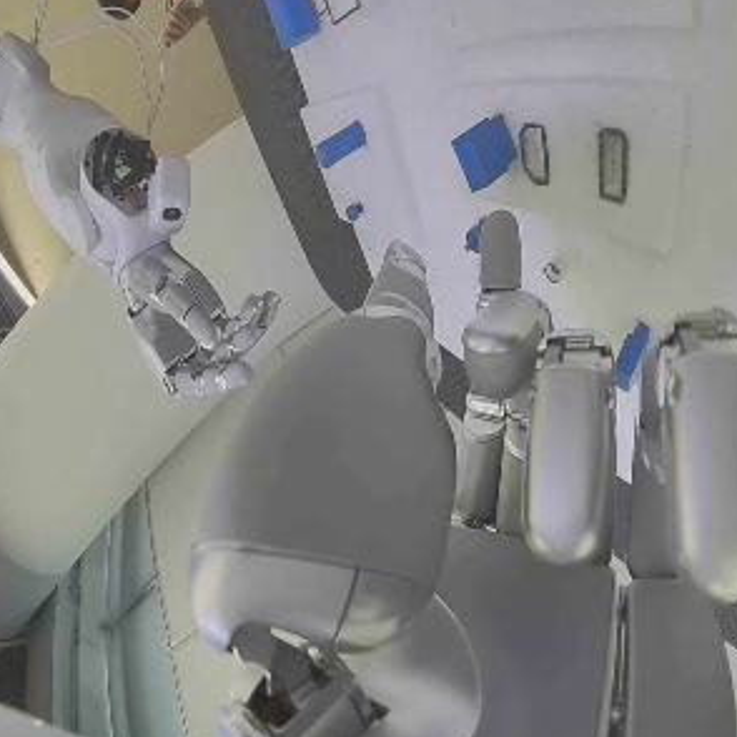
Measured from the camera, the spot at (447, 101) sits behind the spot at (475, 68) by 0.026 meters.
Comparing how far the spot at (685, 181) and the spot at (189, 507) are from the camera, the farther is the spot at (189, 507).
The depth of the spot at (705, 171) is 0.064 meters.
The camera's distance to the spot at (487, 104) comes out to 0.128 meters.
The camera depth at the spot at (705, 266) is 0.080 meters.
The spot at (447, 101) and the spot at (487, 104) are 0.028 meters apart.
